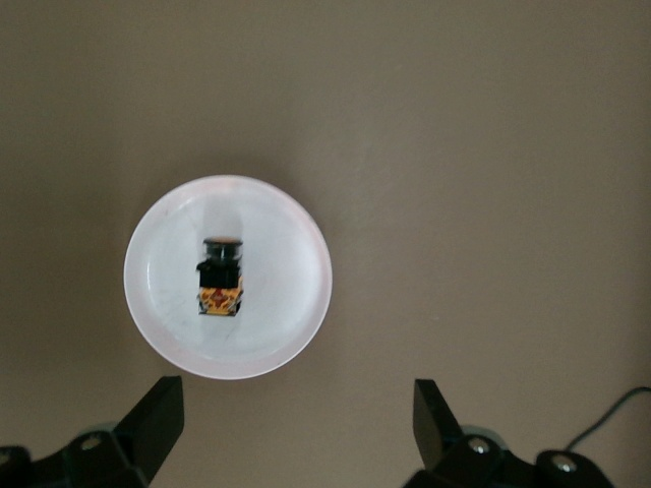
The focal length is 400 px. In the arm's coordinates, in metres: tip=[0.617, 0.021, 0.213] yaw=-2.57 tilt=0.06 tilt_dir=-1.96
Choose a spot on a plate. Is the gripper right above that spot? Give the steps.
Plate: pixel (280, 311)
Going straight down, the gripper lands at: (304, 292)
Error right in the picture ≈ -0.022 m
Error up in the picture ≈ -0.018 m
Picture right, in the arm's axes = (cos(yaw), sin(yaw)) = (cos(-2.57), sin(-2.57)) = (-0.841, -0.541)
Picture up, in the arm's axes = (-sin(yaw), cos(yaw)) = (0.541, -0.841)
Move = error right × picture right + error up × picture up = -0.022 × (-0.841, -0.541) + (-0.018) × (0.541, -0.841) = (0.009, 0.027) m
Goal = tip + move = (0.617, 0.021) + (0.009, 0.027) = (0.626, 0.048) m
Distance to move = √(0.009² + 0.027²) = 0.028 m
Lined up (within 0.02 m)? 0.028 ≥ 0.02, so no
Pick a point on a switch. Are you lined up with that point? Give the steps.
Switch: pixel (221, 277)
Going straight down, the gripper lands at: (304, 292)
Error right in the picture ≈ -0.071 m
Error up in the picture ≈ 0.019 m
Picture right, in the arm's axes = (cos(yaw), sin(yaw)) = (cos(-2.57), sin(-2.57)) = (-0.841, -0.541)
Picture up, in the arm's axes = (-sin(yaw), cos(yaw)) = (0.541, -0.841)
Move = error right × picture right + error up × picture up = -0.071 × (-0.841, -0.541) + 0.019 × (0.541, -0.841) = (0.070, 0.022) m
Goal = tip + move = (0.617, 0.021) + (0.070, 0.022) = (0.687, 0.043) m
Distance to move = √(0.070² + 0.022²) = 0.073 m
Lined up (within 0.02 m)? 0.073 ≥ 0.02, so no
